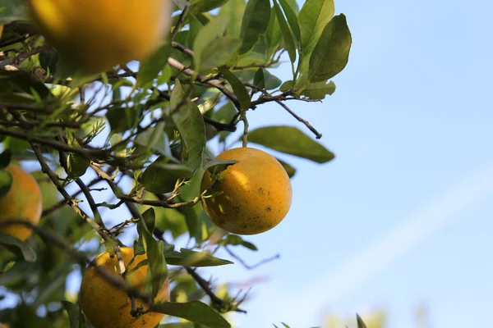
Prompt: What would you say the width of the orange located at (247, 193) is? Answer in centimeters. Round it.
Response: I'd put it at 7 cm.

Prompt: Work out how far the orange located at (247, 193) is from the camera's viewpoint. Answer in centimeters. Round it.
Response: Approximately 77 cm.

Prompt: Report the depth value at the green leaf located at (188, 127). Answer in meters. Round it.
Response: That's 0.72 m.

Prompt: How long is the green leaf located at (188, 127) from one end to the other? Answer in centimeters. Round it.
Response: I'd guess 7 cm.

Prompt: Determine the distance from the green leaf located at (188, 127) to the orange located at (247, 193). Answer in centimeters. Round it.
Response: approx 8 cm

